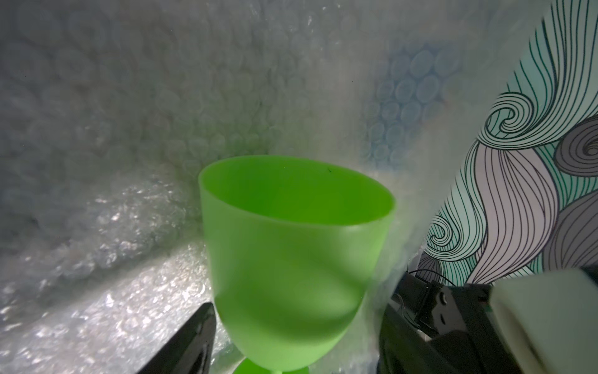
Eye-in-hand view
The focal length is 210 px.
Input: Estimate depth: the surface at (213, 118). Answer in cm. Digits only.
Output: 10.5
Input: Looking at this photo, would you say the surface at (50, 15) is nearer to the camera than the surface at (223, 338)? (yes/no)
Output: Yes
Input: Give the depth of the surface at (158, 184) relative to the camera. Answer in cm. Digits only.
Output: 9.7
